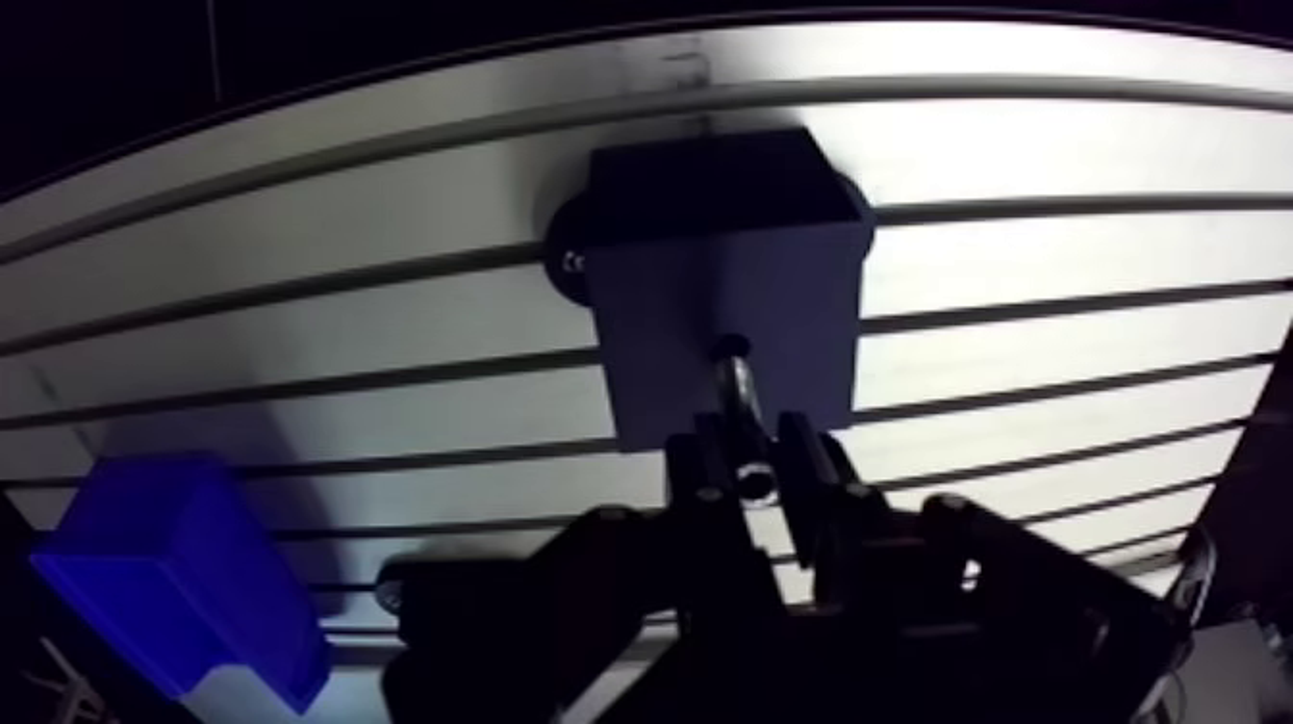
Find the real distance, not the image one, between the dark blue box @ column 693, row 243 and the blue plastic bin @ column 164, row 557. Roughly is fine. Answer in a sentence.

The straight-line distance between the dark blue box @ column 693, row 243 and the blue plastic bin @ column 164, row 557 is 0.26 m.

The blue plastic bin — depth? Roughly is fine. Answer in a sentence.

The distance from the camera to the blue plastic bin comes out to 0.27 m.

